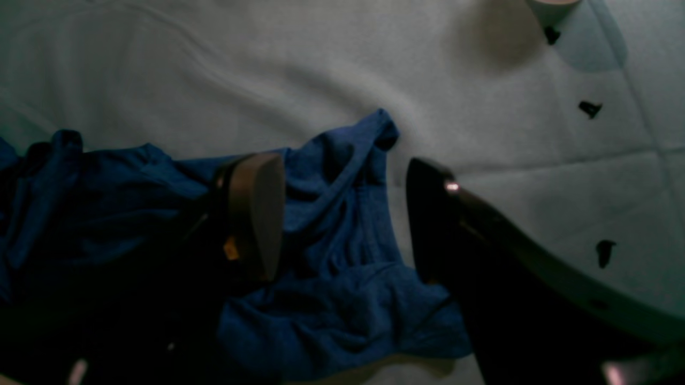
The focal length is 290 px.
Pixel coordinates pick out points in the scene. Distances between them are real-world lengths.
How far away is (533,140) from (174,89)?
0.314 meters

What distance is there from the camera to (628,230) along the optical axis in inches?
8.19

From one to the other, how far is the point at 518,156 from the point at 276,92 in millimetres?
208

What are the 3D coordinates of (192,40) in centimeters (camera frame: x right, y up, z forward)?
(-14.7, 14.9, 28.4)

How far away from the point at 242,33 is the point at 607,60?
12.74 inches

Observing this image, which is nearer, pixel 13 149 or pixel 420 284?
pixel 420 284

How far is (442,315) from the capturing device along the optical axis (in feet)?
0.579

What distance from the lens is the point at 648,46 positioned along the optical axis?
0.242 metres

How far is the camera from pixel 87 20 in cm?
30.0

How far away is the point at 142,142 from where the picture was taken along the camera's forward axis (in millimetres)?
260

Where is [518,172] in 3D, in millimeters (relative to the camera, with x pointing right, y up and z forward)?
(134, 16, 225)

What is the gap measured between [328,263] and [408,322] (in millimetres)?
64

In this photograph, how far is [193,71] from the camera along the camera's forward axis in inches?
10.82

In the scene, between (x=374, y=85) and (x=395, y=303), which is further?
(x=374, y=85)

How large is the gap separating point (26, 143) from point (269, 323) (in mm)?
292

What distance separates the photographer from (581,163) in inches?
8.76

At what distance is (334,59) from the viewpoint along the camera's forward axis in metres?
0.266

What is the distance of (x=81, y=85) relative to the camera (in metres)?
0.280

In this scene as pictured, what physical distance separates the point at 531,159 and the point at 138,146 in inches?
12.96

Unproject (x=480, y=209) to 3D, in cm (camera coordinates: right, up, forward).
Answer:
(3.5, -0.4, 7.5)

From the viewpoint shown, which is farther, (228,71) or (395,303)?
(228,71)
